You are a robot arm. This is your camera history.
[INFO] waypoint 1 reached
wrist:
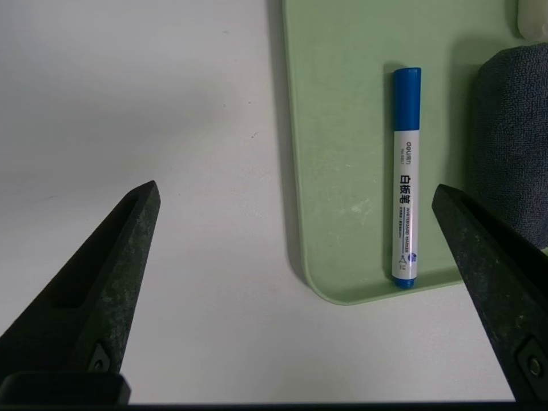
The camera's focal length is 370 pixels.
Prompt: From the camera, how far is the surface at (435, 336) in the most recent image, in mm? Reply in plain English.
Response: From the look of it, the surface at (435, 336) in the most recent image is 286 millimeters from the camera.

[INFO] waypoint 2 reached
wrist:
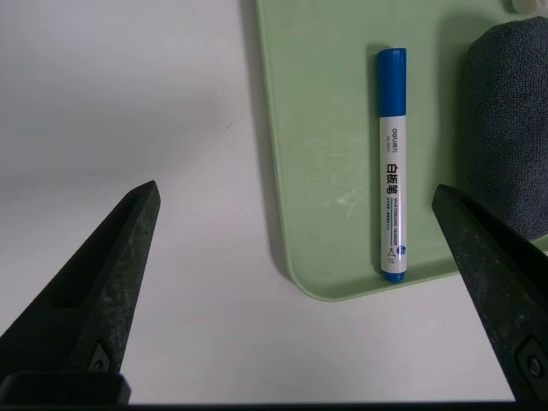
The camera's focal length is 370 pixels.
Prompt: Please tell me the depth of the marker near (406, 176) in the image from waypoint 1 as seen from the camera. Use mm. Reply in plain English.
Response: In camera coordinates, the marker near (406, 176) in the image from waypoint 1 has a depth of 237 millimeters.

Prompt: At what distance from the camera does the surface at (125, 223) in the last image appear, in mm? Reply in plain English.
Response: The z-distance from the camera to the surface at (125, 223) in the last image is 99 millimeters.

